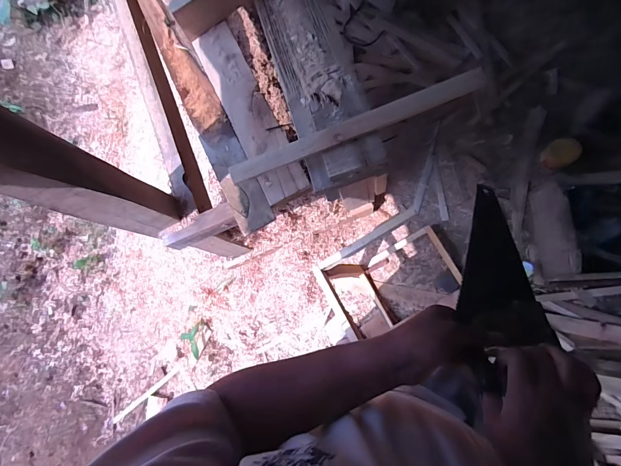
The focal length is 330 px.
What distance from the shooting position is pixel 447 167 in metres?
1.302

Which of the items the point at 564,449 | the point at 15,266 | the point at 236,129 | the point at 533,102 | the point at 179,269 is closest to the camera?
the point at 564,449

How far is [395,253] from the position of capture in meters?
1.319

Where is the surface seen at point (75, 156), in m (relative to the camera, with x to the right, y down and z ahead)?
(-0.327, -0.107, 0.459)

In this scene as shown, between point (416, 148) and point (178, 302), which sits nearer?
point (416, 148)

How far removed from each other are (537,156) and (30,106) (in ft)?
9.348

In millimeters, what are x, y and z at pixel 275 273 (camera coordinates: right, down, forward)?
(-148, 172, 1389)

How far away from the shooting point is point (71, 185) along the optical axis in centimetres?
45.2

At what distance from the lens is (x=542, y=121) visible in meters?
1.252

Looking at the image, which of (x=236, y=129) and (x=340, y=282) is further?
(x=340, y=282)

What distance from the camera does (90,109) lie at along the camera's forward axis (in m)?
2.184

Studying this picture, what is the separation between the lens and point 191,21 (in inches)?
28.11

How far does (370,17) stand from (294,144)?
1.064 meters

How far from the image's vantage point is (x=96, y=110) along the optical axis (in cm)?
216.3

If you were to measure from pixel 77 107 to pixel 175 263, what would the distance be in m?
1.502

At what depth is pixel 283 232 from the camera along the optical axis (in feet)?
3.828

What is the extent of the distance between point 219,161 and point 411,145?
88.1 cm

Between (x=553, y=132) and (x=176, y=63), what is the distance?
1.325 metres

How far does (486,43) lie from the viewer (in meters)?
1.270

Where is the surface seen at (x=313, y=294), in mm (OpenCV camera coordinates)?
(12, 259, 1381)

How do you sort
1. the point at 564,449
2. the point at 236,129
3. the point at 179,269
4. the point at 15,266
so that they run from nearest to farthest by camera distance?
the point at 564,449
the point at 236,129
the point at 179,269
the point at 15,266

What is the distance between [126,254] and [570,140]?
221.9 centimetres

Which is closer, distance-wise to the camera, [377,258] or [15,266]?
[377,258]
